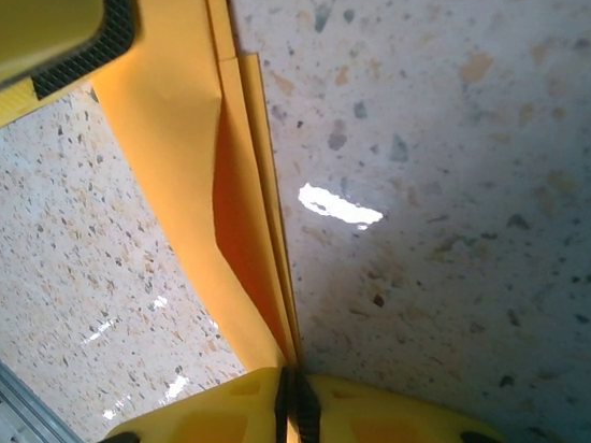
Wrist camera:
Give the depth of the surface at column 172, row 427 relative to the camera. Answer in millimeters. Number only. 65
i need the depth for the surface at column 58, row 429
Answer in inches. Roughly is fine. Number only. 9
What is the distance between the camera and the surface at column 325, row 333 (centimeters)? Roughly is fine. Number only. 8
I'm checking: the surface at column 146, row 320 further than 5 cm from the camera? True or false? True.
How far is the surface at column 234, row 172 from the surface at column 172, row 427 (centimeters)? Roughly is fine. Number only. 4
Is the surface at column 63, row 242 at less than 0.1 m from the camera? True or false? False.
